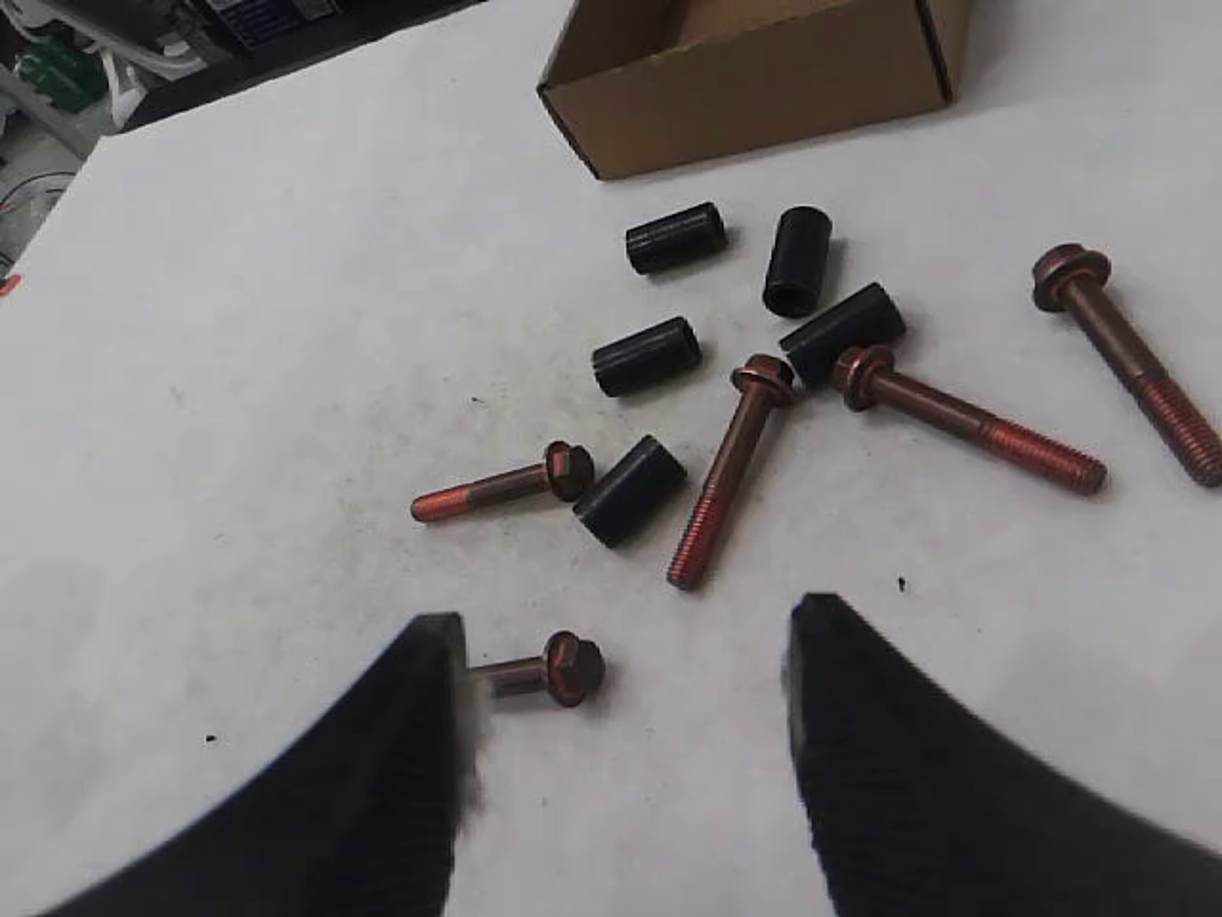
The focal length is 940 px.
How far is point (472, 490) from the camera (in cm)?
31.0
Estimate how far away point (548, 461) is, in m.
0.295
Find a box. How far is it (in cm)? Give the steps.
Location: (655, 85)
Opposite edges: (539, 89), (955, 89)
Size in the image = 955 − 539 = 416 px
Physical size ≈ 15.1 cm
Depth = focal length × physical size ÷ size in the image = 940 × 15.1 ÷ 416 = 34.1 cm
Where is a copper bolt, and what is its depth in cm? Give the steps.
Location: (867, 377)
Opposite edges: (837, 367), (1102, 464)
Size in the image = √((1102 − 837)² + (464 − 367)²) = 282 px
Physical size ≈ 7.0 cm
Depth = focal length × physical size ÷ size in the image = 940 × 7.0 ÷ 282 = 23.3 cm
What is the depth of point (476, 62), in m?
0.518
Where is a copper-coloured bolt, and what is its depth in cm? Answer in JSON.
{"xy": [569, 669], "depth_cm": 25.0}
